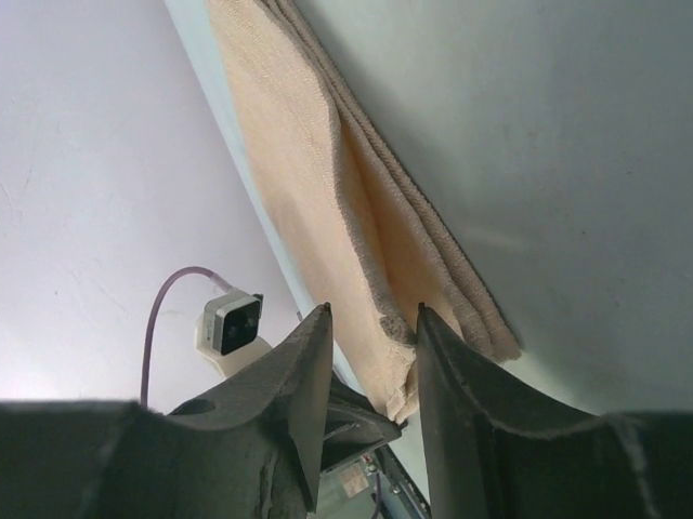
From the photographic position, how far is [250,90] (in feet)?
0.866

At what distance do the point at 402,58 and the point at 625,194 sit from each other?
0.225 feet

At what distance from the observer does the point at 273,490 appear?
0.062 m

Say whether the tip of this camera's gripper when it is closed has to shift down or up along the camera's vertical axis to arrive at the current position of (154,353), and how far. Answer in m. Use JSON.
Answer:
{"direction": "down", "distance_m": 0.154}

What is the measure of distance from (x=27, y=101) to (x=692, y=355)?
0.868 meters

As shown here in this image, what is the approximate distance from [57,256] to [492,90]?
0.848 metres

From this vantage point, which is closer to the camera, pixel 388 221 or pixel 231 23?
pixel 388 221

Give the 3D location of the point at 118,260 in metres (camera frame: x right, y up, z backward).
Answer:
(-0.383, -0.001, -0.812)

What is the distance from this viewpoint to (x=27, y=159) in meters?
0.734

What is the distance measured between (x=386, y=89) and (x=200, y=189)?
74.3 centimetres

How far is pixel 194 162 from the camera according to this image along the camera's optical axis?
810 mm

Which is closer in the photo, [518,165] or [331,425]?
[518,165]

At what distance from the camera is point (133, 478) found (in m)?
0.034

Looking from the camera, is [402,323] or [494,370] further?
[402,323]

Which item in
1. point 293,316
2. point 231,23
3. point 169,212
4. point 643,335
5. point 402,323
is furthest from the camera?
point 293,316

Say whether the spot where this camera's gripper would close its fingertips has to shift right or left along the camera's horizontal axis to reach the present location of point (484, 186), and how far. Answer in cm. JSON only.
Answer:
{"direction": "right", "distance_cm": 2.3}

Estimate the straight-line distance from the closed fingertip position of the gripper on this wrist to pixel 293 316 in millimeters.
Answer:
815

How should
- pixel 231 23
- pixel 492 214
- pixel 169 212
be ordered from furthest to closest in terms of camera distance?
pixel 169 212, pixel 231 23, pixel 492 214

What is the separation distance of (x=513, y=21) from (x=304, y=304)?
25.54 inches

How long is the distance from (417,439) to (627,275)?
0.284 meters

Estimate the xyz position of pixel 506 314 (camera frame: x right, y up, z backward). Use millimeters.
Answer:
(43, -15, -124)

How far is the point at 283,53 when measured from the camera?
18.4 centimetres

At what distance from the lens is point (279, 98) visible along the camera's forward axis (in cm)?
22.3

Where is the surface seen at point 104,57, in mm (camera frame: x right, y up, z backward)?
(-367, 307, -731)

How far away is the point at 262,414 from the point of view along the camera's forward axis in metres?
0.067

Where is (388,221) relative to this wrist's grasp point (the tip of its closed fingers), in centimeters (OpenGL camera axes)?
(0.5, 3.0, -0.6)

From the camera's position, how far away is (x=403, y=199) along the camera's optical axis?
5.61 inches
